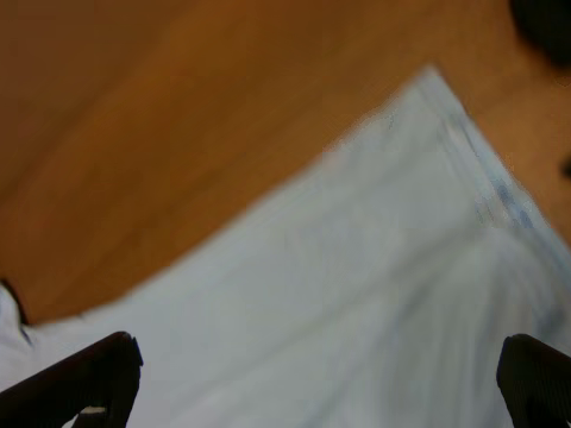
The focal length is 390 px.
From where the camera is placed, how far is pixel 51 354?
41.4 cm

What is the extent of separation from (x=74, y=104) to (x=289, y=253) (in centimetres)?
30.0

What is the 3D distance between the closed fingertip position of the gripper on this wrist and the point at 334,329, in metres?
0.19

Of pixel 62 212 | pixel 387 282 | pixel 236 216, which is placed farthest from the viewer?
pixel 62 212

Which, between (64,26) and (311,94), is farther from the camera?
(64,26)

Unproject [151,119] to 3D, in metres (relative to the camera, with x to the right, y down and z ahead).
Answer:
(-0.129, -0.092, 0.386)

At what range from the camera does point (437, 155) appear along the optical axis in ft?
0.83

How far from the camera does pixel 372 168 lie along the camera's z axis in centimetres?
27.5

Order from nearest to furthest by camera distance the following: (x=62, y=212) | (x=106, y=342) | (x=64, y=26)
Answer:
1. (x=106, y=342)
2. (x=64, y=26)
3. (x=62, y=212)

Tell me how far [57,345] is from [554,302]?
1.457 feet

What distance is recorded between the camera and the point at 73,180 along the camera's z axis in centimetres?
43.1

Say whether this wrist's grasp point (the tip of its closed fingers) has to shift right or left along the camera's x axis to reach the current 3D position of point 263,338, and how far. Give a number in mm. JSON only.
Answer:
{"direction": "left", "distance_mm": 24}

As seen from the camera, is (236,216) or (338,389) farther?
(236,216)

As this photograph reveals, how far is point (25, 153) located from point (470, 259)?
18.73 inches

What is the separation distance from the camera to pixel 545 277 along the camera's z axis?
21.6cm

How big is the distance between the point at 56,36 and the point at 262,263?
0.28m

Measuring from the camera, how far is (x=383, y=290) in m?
0.26

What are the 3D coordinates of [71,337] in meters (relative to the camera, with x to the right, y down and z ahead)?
(-0.212, 0.123, 0.403)

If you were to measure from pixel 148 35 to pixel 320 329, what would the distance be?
329 millimetres

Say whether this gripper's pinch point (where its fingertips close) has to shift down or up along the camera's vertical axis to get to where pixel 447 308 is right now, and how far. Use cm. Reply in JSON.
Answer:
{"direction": "down", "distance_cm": 2.7}

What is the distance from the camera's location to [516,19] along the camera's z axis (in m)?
0.24

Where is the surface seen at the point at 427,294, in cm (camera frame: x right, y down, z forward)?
(9.4, 5.3, 24.8)

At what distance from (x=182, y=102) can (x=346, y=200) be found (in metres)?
0.19

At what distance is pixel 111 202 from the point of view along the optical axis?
39.9cm

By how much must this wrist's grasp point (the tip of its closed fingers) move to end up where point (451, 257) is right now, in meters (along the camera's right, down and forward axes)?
(0.100, -0.006, 0.148)

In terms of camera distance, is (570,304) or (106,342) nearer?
(106,342)

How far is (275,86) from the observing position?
1.060ft
